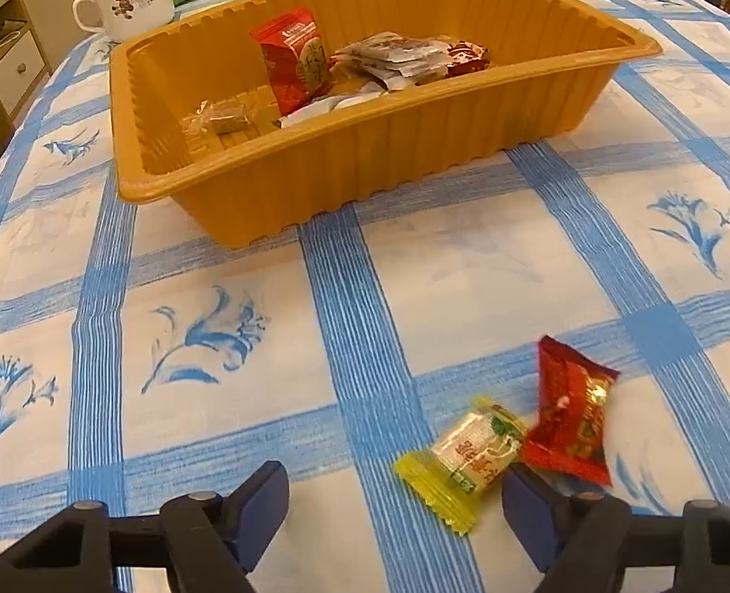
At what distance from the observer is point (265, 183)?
216 millimetres

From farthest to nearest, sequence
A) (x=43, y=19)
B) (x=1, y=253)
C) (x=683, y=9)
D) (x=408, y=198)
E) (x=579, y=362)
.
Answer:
(x=43, y=19) > (x=683, y=9) > (x=1, y=253) > (x=408, y=198) > (x=579, y=362)

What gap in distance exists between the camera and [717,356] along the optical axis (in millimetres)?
182

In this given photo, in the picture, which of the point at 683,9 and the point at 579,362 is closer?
the point at 579,362

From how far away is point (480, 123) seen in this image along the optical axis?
243 mm

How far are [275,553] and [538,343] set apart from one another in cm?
12.5

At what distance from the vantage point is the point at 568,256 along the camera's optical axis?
22.3 cm

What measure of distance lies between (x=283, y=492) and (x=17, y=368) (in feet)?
0.573

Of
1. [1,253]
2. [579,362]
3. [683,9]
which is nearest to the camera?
[579,362]

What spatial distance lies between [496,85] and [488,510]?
179mm

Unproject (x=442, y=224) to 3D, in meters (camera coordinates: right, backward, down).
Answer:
(0.036, -0.243, -0.034)

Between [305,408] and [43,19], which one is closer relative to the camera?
[305,408]

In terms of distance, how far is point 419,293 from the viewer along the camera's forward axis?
0.218 metres

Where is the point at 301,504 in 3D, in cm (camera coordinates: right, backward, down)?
(-2.2, -16.7, 7.0)

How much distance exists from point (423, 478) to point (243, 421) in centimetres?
7.2

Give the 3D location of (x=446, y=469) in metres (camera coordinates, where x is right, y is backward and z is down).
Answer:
(0.026, -0.161, 0.056)

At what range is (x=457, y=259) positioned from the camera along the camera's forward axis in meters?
0.228

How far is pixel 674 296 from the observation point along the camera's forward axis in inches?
8.00

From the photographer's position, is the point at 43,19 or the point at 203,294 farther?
the point at 43,19

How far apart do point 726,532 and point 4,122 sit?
1302 millimetres

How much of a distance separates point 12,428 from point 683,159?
38.8 cm

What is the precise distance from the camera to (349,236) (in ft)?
0.802

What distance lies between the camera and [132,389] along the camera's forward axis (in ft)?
0.670
